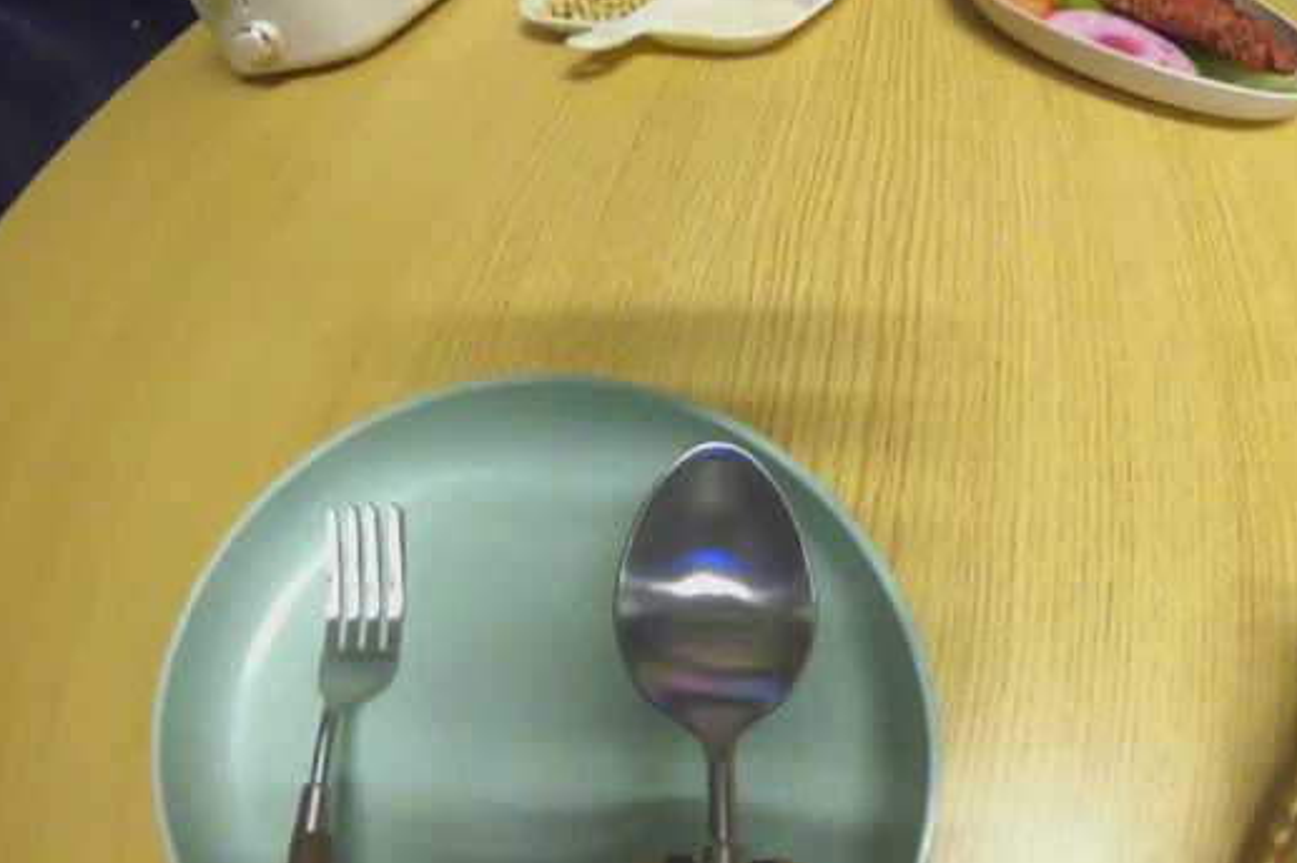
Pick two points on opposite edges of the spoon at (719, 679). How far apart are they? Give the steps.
True size ≈ 3.3 cm
Opposite edges: (633, 679), (796, 679)
Size in pixels = 796 − 633 = 163 px
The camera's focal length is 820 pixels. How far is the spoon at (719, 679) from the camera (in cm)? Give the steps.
Distance from the camera = focal length × true size / size in pixels = 820 × 3.3 / 163 = 16.6 cm
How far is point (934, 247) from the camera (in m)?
0.260
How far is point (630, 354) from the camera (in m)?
0.254
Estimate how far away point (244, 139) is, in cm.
34.8
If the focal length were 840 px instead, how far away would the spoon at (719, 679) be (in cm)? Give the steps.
Distance from the camera = focal length × true size / size in pixels = 840 × 3.3 / 163 = 17.0 cm
